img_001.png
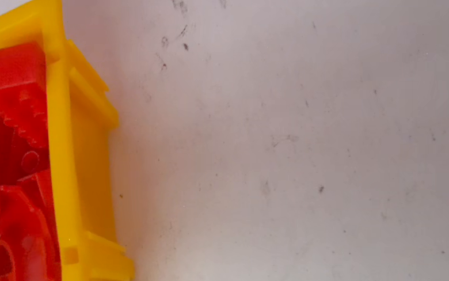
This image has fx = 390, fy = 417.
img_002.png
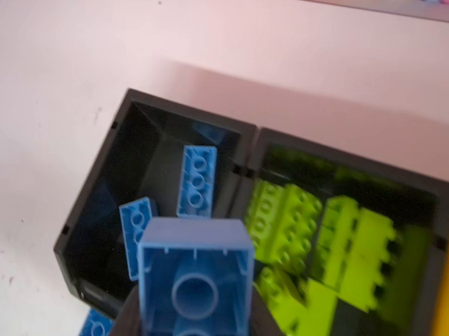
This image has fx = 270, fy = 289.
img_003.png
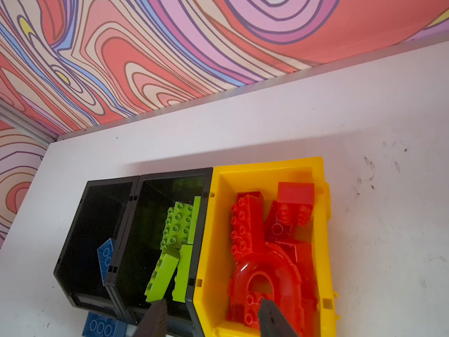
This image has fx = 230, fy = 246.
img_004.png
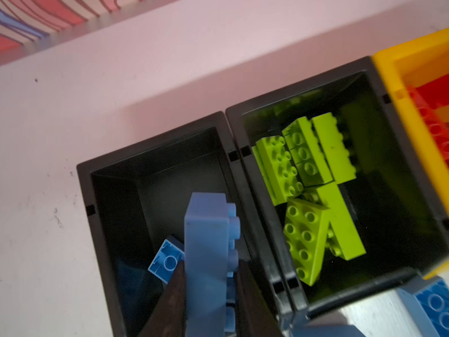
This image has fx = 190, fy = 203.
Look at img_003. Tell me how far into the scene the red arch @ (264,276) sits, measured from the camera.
238 millimetres

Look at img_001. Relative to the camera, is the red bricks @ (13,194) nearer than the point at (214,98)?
yes

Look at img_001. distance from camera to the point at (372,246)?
208 millimetres

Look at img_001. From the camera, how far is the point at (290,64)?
245 millimetres

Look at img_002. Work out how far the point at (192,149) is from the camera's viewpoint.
265 millimetres

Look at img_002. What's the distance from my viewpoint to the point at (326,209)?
240 millimetres

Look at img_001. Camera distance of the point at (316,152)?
226 millimetres

